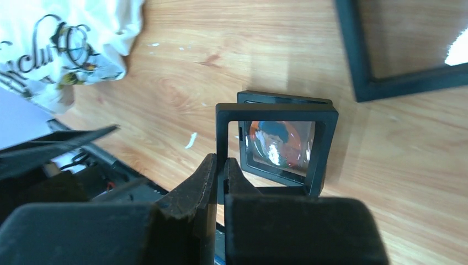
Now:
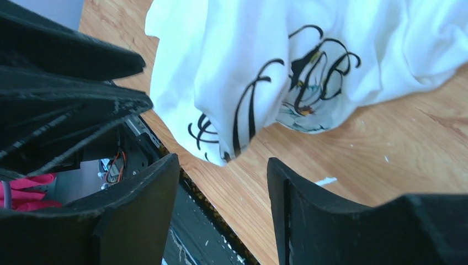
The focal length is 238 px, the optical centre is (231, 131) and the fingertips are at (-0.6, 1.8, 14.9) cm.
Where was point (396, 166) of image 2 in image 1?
[210, 106]
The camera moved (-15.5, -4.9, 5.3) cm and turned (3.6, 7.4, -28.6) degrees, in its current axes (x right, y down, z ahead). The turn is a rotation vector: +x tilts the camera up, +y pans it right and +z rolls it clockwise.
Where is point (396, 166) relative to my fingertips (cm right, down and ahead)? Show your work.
In image 1: (210, 106)
Lens distortion: small
Corrected for the turn = (210, 106) rotated by (-3.6, -7.4, 28.6) degrees = (191, 106)
Parallax in x = 191 − 396 = -205 px
Pixels from centre = 191 − 231 = -40 px
Depth = (focal length × move right − pixels from centre × move ahead) / parallax = (238 × (-15.5) − (-40) × 5.3) / (-205) = (-3689 − (-212)) / (-205) = -3477 / (-205) = 17.0 cm
Right of the camera ≈ 12.0 cm
Down from the camera ≈ 2.6 cm
From the fingertips = (right, down, depth) − fingertips = (12.0, 2.6, 17.0) − (-0.6, 1.8, 14.9) = (12.6, 0.8, 2.1) cm
Would the fingertips close on that exact spot? no
